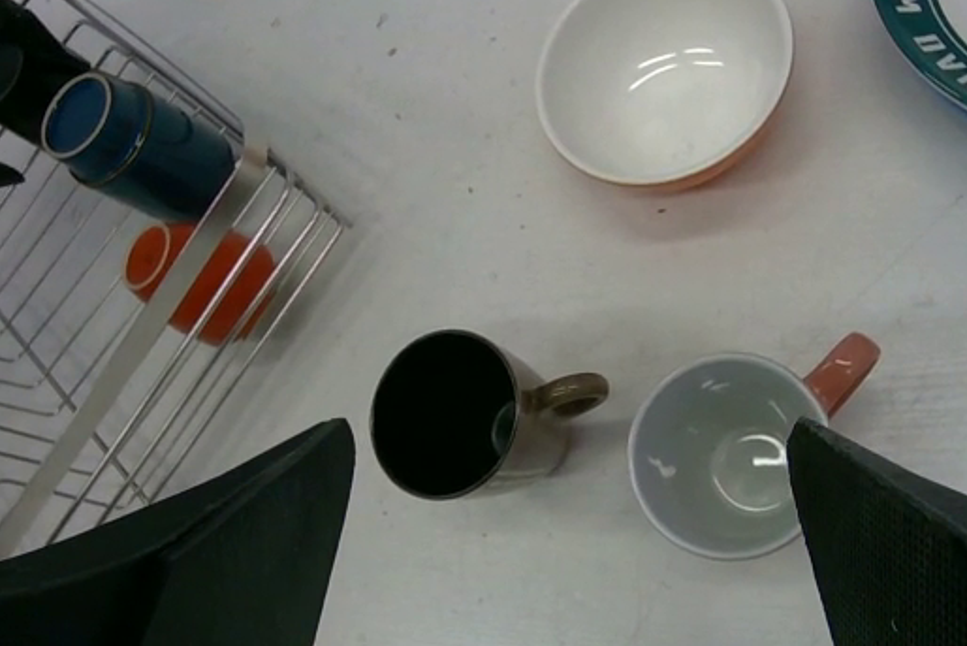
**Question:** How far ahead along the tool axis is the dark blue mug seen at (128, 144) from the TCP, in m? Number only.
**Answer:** 0.241

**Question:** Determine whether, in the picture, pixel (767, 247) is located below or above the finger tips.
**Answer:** above

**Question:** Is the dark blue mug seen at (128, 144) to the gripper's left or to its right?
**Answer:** left

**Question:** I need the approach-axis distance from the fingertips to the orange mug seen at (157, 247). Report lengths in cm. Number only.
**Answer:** 19.1

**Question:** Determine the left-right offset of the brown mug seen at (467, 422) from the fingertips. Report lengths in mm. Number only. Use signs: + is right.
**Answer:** -48

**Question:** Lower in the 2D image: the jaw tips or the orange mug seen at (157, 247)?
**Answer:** the jaw tips

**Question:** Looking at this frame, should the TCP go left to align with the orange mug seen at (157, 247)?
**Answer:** yep

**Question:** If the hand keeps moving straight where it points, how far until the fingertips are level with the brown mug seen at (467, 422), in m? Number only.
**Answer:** 0.108

